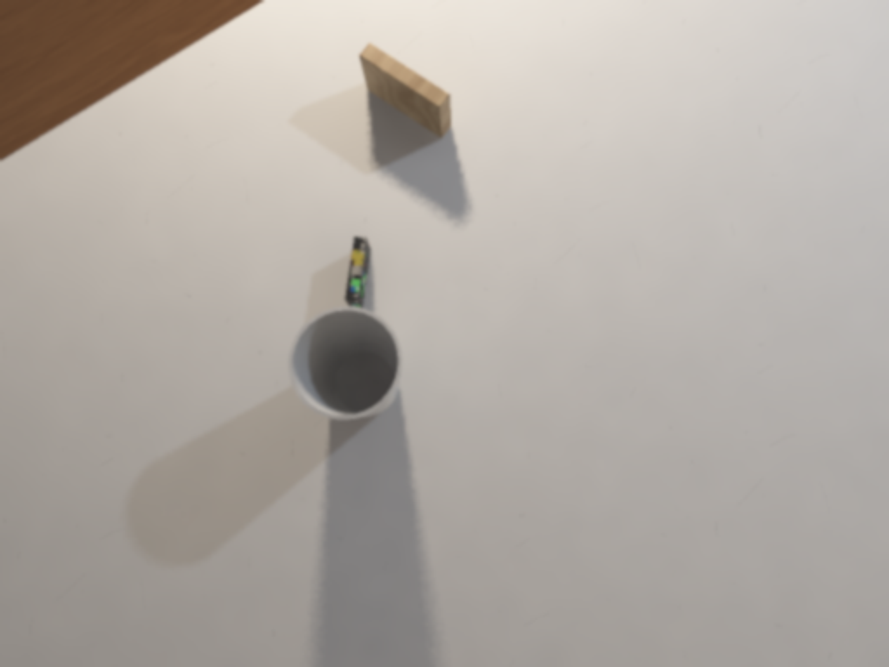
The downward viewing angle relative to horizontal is 78 deg.
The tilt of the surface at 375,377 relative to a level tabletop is 0 deg.
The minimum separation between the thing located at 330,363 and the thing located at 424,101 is 0.208 meters.
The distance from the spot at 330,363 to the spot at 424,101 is 0.249 meters.
